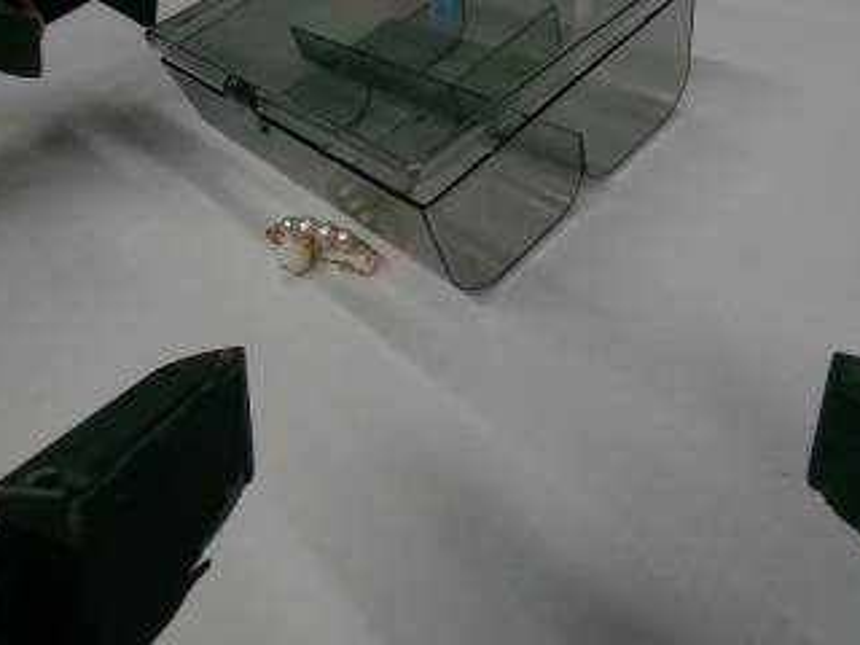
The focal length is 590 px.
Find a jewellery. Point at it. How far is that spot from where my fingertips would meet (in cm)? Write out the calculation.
Where the fingertips would meet: at (515, 356), depth ≈ 11.2 cm
Jewellery: at (310, 240), depth ≈ 21.6 cm
Ahead = object depth − fingertip depth = 21.6 − 11.2 = 10.4 cm
Right of the fingertips ≈ -6.8 cm
Down from the fingertips ≈ -3.7 cm
Straight-line distance = √(ahead² + right² + down²) = √(10.4² + (-6.8)² + (-3.7)²) = 13.0 cm
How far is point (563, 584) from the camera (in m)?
0.133
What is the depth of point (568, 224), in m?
0.198
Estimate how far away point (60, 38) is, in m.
0.436
